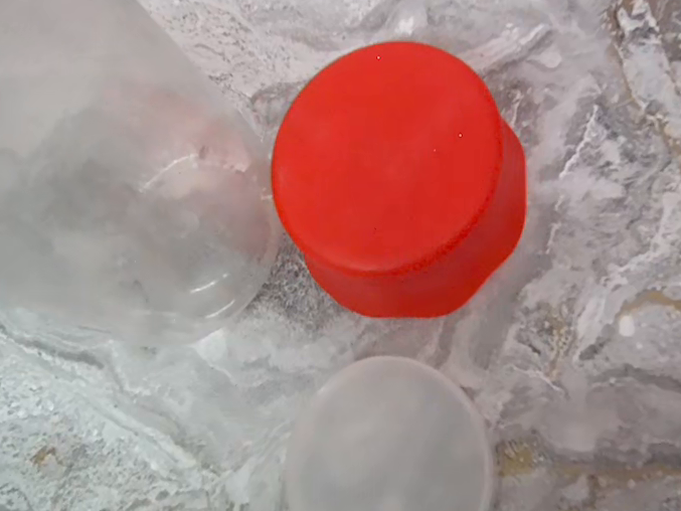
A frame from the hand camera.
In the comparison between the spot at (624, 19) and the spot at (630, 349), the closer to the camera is the spot at (630, 349).
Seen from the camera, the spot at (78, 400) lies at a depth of twenty-two centimetres.
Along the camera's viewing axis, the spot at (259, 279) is twenty-one centimetres out.
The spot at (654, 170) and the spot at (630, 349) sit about five centimetres from each other.
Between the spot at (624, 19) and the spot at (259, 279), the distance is thirteen centimetres.
